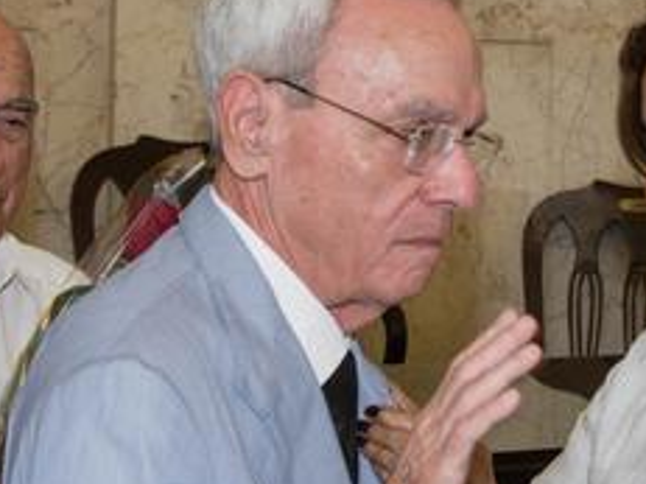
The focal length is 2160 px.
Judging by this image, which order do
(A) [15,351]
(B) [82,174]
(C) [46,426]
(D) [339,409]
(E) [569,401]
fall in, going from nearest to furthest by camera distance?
(C) [46,426] < (D) [339,409] < (A) [15,351] < (E) [569,401] < (B) [82,174]

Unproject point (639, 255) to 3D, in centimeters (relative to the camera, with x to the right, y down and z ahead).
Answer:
(91, 4, 618)

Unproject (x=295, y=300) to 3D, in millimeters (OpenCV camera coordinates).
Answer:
(-26, 55, 2042)

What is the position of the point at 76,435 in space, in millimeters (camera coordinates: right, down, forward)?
(-203, 160, 1796)

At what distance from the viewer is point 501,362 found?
6.02 ft

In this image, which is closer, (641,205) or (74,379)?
(74,379)

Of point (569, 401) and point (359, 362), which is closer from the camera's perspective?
point (359, 362)

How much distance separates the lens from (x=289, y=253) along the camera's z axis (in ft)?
6.68

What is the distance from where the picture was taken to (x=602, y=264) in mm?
6279

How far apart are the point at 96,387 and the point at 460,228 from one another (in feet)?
15.0

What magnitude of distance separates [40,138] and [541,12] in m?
1.54

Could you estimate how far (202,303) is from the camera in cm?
195

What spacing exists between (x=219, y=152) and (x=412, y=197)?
0.20 meters

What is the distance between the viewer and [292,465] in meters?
1.96

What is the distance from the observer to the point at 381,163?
1.99 m

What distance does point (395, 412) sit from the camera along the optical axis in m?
2.14

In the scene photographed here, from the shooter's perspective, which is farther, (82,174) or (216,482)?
(82,174)

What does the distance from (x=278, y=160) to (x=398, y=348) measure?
3048mm

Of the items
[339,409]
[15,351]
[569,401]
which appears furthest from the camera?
[569,401]

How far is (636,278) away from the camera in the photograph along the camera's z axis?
6096mm

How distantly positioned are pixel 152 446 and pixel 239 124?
0.35 meters

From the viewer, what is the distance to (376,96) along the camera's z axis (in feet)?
6.46

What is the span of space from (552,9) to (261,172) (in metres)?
4.63
